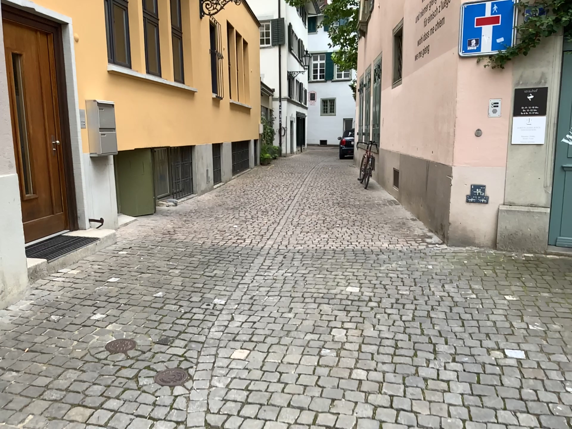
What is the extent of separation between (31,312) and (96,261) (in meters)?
1.33

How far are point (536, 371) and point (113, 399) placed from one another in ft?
7.70

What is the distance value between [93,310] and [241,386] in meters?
1.56

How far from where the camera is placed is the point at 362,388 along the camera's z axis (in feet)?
8.50

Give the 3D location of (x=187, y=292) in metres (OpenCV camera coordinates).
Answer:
(-0.81, 0.67, 4.10)

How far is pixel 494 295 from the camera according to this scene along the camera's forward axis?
12.7ft

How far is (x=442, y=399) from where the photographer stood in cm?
247

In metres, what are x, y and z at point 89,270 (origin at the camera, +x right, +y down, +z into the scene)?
(-1.82, 0.53, 4.52)

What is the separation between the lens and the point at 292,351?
304 cm

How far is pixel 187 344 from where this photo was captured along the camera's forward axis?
124 inches

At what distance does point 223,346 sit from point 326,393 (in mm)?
848

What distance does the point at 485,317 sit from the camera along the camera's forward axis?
3.44 metres

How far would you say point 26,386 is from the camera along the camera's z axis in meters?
2.56

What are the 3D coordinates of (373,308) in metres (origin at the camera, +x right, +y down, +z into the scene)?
(0.71, 0.73, 3.70)

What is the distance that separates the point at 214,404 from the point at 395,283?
7.43 feet

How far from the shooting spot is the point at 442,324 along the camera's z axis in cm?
336

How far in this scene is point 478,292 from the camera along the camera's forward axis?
155 inches
